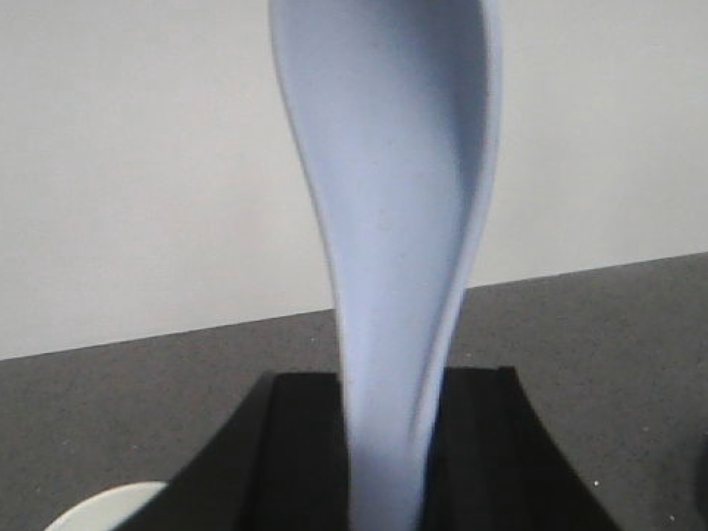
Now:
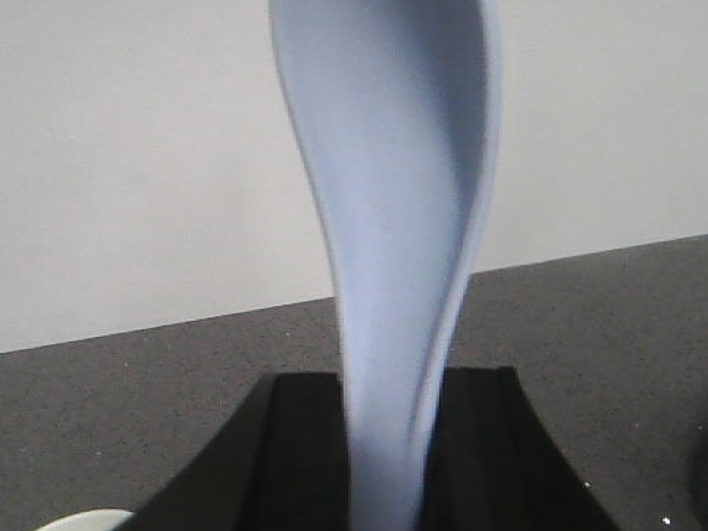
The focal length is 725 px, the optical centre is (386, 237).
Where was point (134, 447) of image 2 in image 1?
[168, 442]
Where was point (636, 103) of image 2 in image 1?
[648, 122]
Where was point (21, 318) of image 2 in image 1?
[62, 321]
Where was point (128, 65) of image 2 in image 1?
[168, 84]
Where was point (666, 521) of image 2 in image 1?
[671, 518]
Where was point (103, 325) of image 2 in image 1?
[138, 329]
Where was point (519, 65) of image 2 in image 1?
[534, 85]
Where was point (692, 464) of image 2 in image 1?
[698, 465]
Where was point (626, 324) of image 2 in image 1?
[638, 334]
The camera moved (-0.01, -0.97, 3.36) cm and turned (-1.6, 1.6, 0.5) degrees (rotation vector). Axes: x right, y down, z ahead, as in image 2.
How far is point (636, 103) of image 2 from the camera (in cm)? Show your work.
In image 1: (648, 122)
Lens distortion: small
With the camera's turn undone = (648, 122) rotated by (1.6, -1.6, -0.5) degrees = (625, 100)
Shift in x = 625 - 636 = -11 px
Pixels from centre = 625 - 386 = 239 px
Depth = (focal length · move right - pixels from centre · move ahead) / shift = (725 · (-0.01) - 239 · 3.36) / (-11) = (-7.25 - 803.04) / (-11) = -810.29 / (-11) = 73.7 cm
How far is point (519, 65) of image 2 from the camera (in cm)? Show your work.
In image 1: (534, 85)
Lens distortion: small
With the camera's turn undone = (534, 85) rotated by (1.6, -1.6, -0.5) degrees = (512, 63)
Shift in x = 512 - 519 = -7 px, too small to triangulate
Depth by eye ≈ 68.4 cm
